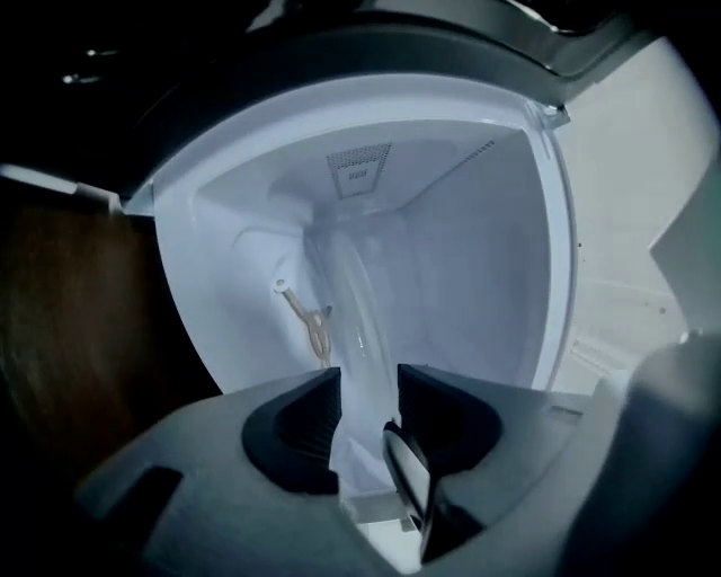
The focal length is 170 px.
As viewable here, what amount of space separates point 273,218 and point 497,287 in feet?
0.689

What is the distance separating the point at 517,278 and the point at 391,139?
4.96 inches

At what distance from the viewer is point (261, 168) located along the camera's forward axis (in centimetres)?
6.5

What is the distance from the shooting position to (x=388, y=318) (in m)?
0.346

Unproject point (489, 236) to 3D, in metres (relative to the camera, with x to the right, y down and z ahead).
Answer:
(0.105, -0.042, 0.122)

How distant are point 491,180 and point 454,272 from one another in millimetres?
118

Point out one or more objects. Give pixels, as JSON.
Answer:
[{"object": "clear glass turntable plate", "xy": [350, 304]}, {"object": "beige turntable hub", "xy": [306, 325]}]

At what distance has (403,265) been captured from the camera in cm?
32.7

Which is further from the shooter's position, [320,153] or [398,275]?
[398,275]

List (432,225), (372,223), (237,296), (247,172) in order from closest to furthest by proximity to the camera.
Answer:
1. (247,172)
2. (237,296)
3. (432,225)
4. (372,223)

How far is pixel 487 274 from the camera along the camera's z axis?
0.138 meters

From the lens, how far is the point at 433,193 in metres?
0.185

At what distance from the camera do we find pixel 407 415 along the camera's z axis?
82 mm

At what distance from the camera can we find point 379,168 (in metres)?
0.158

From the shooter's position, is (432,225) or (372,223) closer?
(432,225)

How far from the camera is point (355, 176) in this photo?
169mm

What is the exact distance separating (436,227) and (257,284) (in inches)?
8.31

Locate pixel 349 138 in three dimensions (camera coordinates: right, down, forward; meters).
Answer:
(-0.007, -0.068, 0.063)
